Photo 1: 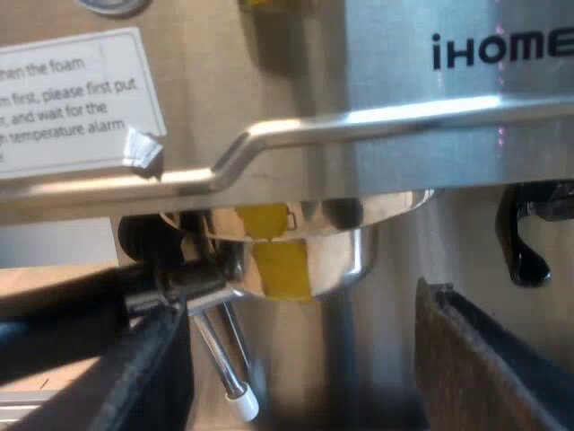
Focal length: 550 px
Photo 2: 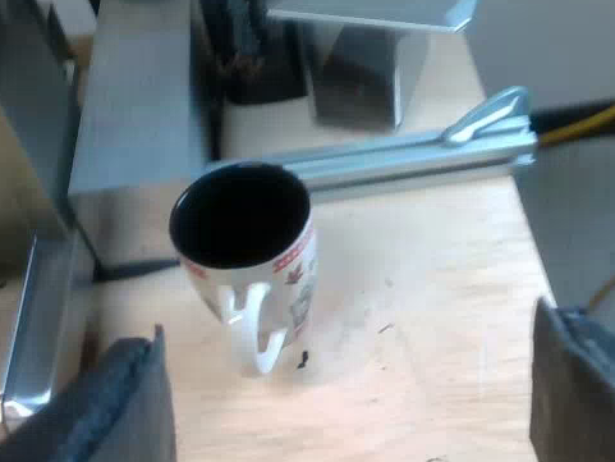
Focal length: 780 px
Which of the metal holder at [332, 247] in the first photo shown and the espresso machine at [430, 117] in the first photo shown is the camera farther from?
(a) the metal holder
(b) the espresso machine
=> (a) the metal holder
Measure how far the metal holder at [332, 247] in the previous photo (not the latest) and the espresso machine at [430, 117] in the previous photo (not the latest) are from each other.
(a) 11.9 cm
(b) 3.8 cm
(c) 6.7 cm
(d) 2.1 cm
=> (c) 6.7 cm
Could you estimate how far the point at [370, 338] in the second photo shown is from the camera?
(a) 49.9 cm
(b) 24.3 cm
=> (a) 49.9 cm
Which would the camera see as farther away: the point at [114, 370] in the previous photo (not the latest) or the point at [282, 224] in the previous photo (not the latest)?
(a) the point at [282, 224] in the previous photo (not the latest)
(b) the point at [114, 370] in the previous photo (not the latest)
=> (a) the point at [282, 224] in the previous photo (not the latest)
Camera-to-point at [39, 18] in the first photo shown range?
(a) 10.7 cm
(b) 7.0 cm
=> (a) 10.7 cm
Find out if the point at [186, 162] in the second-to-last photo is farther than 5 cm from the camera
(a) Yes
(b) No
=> (a) Yes
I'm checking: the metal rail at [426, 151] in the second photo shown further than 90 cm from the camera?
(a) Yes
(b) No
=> (b) No
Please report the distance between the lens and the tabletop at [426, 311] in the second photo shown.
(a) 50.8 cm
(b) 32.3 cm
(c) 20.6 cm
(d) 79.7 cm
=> (a) 50.8 cm
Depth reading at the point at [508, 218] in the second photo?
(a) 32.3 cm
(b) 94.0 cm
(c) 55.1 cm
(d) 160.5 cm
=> (c) 55.1 cm
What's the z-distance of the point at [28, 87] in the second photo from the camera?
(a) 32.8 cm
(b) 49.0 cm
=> (b) 49.0 cm
